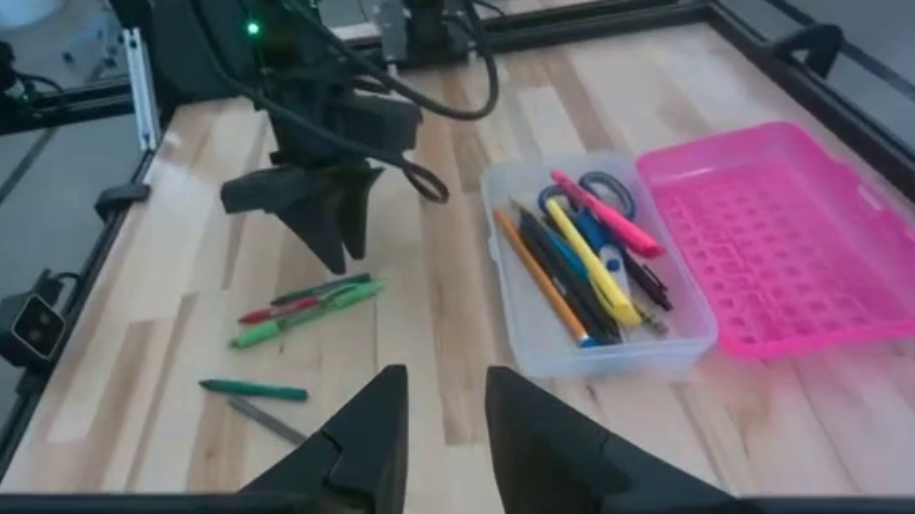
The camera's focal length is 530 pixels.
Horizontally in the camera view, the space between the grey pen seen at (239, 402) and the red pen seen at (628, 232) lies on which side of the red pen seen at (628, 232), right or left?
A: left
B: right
A
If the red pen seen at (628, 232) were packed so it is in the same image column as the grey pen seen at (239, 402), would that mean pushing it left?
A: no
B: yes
B
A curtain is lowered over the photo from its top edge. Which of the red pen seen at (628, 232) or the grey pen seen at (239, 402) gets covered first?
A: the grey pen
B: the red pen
B
